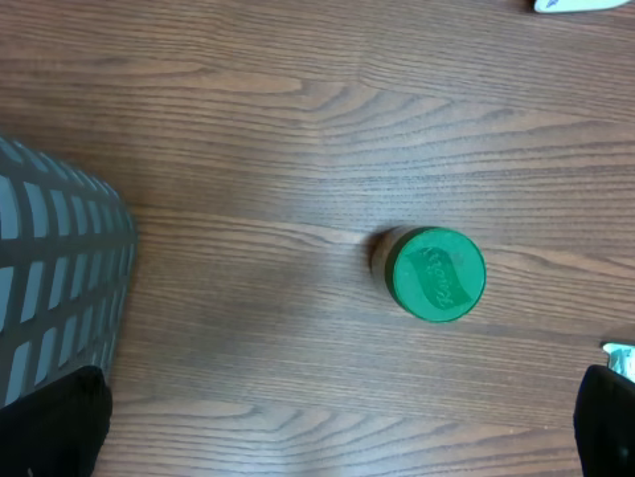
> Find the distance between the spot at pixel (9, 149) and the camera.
Estimated at 6.9 in.
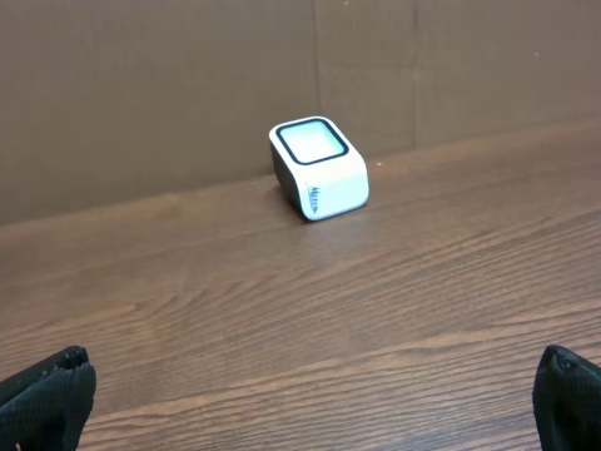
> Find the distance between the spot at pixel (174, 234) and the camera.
Estimated at 19.5 in.
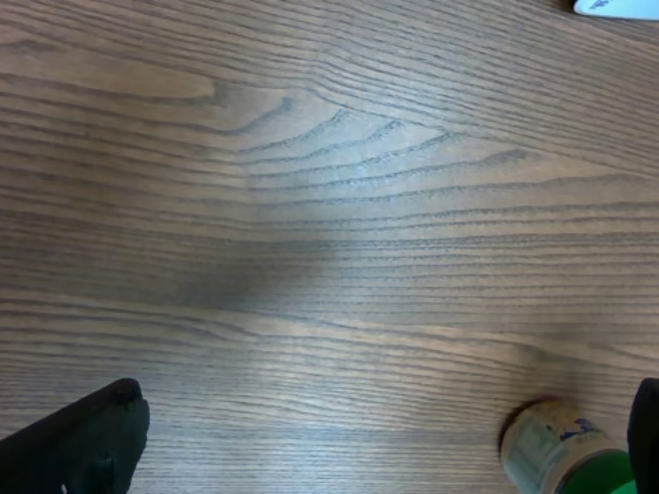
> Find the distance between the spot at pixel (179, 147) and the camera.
Estimated at 9.3 in.
